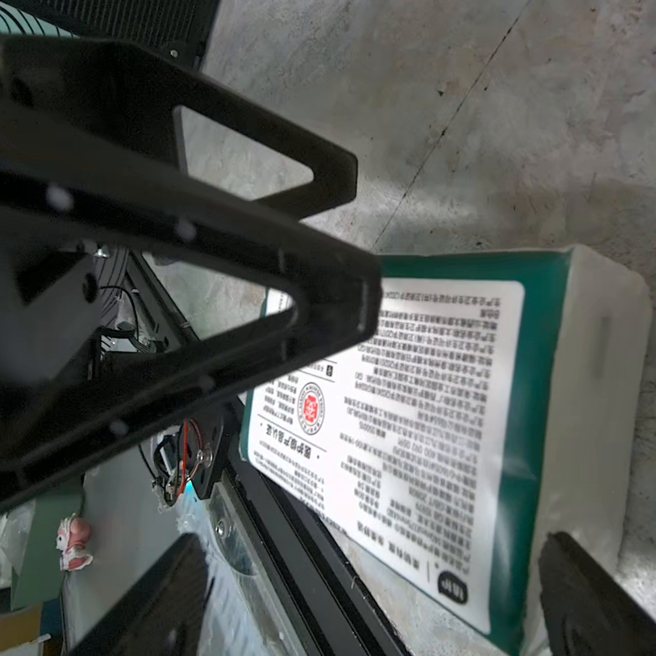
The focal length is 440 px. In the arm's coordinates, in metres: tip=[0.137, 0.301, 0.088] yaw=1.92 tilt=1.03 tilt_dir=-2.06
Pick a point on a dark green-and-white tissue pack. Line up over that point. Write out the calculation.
Dark green-and-white tissue pack: at (471, 420)
Going straight down, the gripper lands at: (455, 533)
Offset right in the image ~ 0.008 m
Offset up in the image ~ 0.027 m
Image right, in the arm's axes = (cos(yaw), sin(yaw)) = (cos(1.92), sin(1.92)) = (-0.342, 0.940)
Image up, in the arm's axes = (-sin(yaw), cos(yaw)) = (-0.940, -0.342)
Move = offset right * image right + offset up * image up = 0.008 * (-0.342, 0.940) + 0.027 * (-0.940, -0.342) = (-0.028, -0.002) m
Target = tip + move = (0.137, 0.301) + (-0.028, -0.002) = (0.109, 0.299) m
Length of the move = sqrt((-0.028)**2 + (-0.002)**2) = 0.028 m
Lined up to begin with (within 0.02 m)? 0.028 >= 0.02, so no
